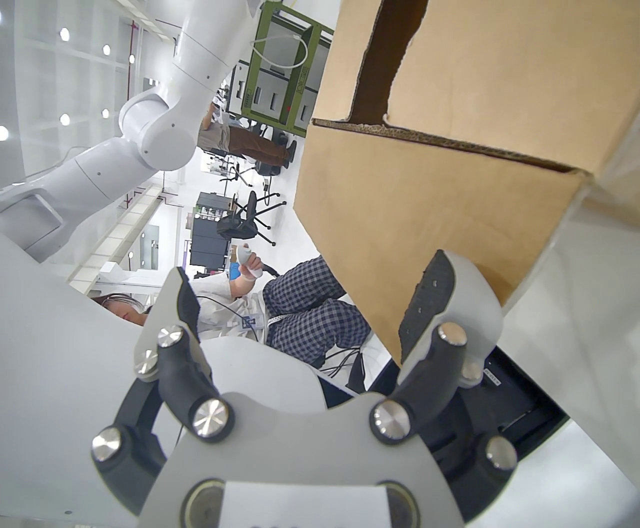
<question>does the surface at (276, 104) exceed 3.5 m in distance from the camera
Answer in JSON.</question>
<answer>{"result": false}</answer>
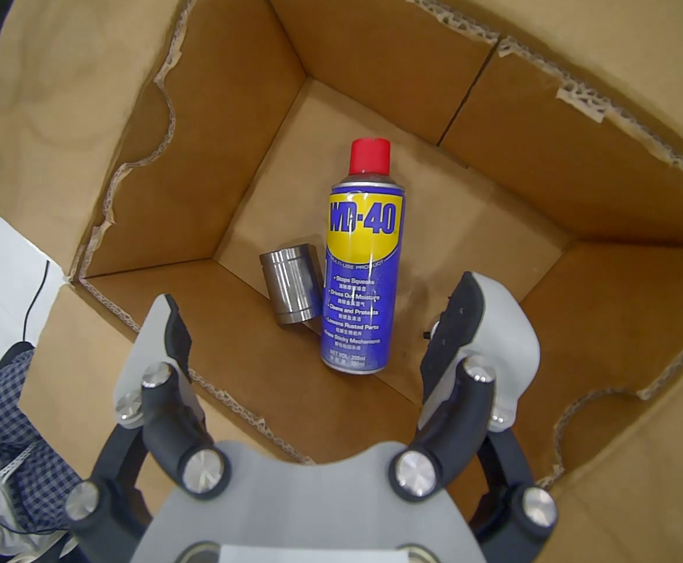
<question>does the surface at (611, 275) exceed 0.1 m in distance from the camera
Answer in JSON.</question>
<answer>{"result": true}</answer>
